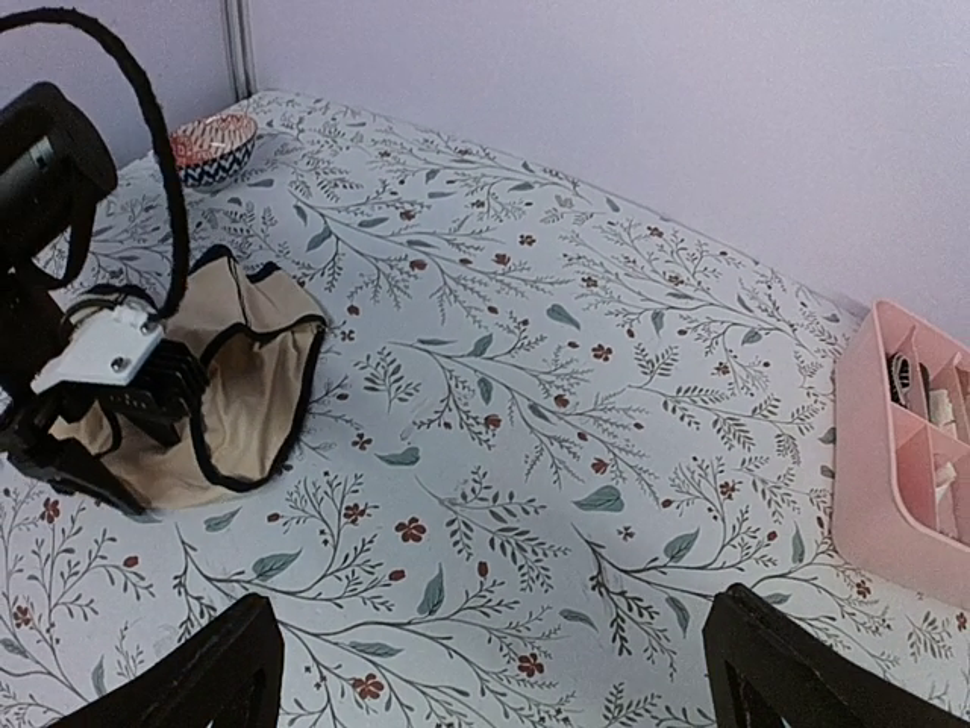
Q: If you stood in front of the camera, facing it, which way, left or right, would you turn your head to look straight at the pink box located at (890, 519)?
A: left
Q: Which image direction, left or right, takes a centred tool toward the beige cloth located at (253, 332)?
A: left
